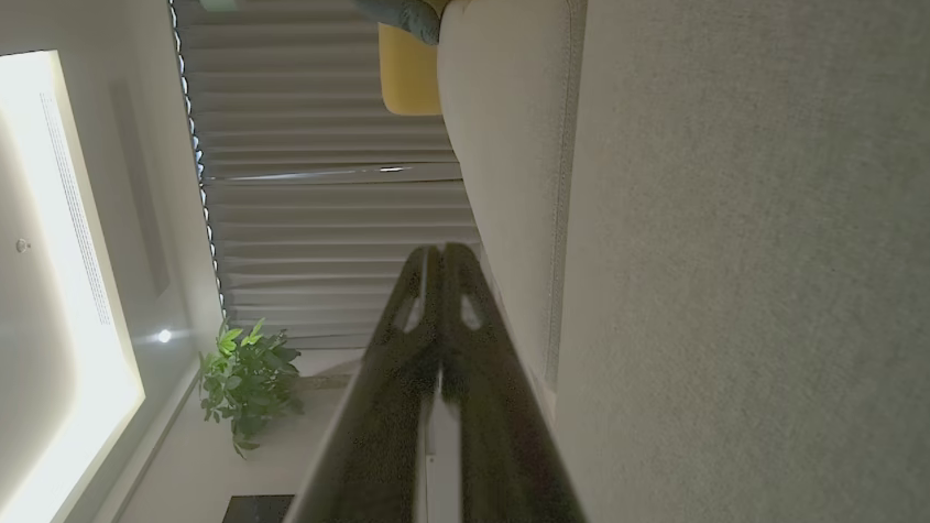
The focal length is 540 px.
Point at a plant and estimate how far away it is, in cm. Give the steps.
Location: (252, 374)
Opposite edges: (206, 412), (290, 348)
Apparent size = sqrt((290 - 206)^2 + (412 - 348)^2) = 106 px
Real size ≈ 64.6 cm
Depth = focal length * real size / apparent size = 540 * 64.6 / 106 = 329.1 cm
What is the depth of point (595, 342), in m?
0.35
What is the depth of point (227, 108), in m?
3.69
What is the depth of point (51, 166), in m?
2.56
